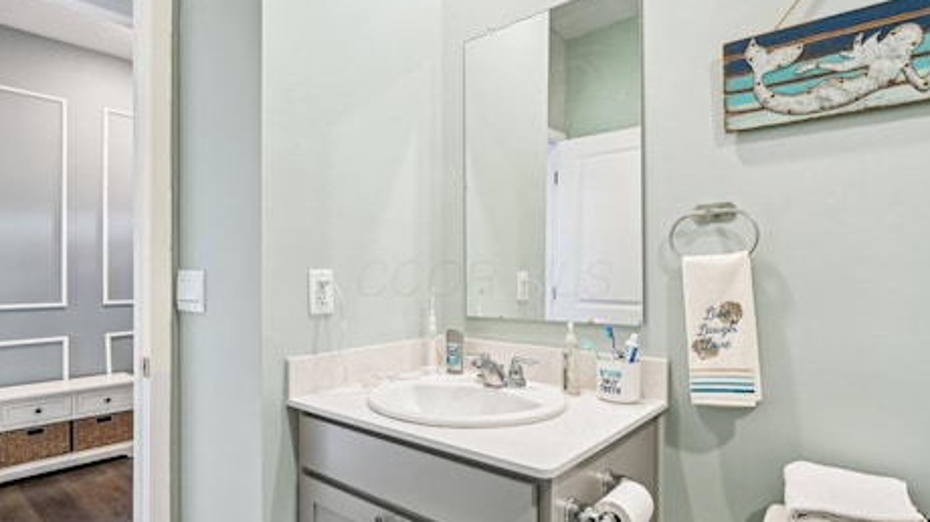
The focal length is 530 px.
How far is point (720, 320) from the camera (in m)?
1.25
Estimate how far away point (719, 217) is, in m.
1.29
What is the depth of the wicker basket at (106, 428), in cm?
338.2
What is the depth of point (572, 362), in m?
1.47
